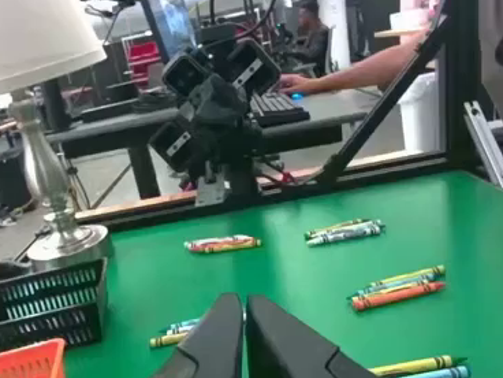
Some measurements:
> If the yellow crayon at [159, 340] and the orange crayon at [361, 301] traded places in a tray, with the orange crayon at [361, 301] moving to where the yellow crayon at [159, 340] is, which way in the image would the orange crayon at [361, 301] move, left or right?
left
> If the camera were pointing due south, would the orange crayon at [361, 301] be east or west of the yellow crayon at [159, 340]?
west
